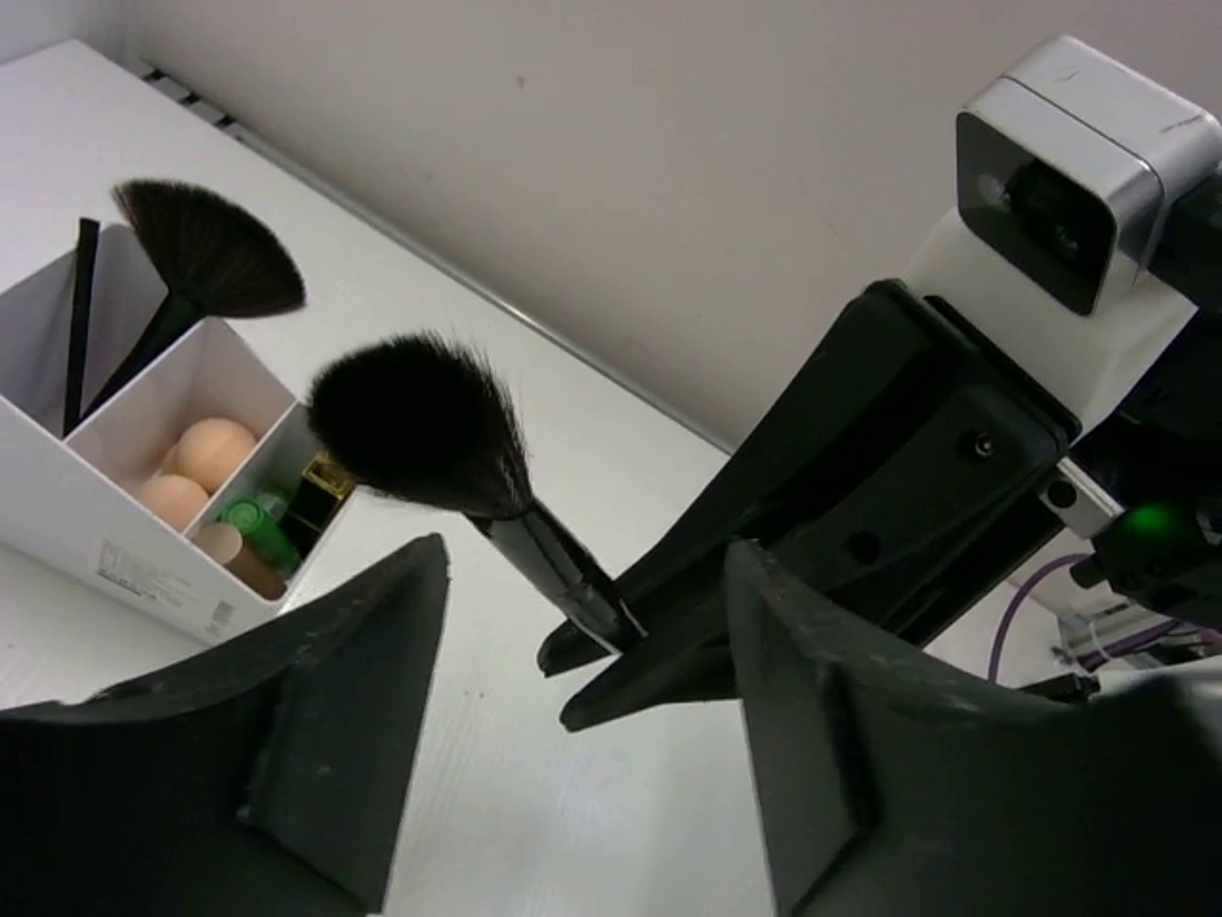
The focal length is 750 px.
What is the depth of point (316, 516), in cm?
37.7
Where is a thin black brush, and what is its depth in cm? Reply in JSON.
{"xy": [86, 234], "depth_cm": 30.5}
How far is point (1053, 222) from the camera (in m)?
0.147
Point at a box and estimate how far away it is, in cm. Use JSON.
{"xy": [69, 511], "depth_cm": 31.0}
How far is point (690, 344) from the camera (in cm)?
68.4
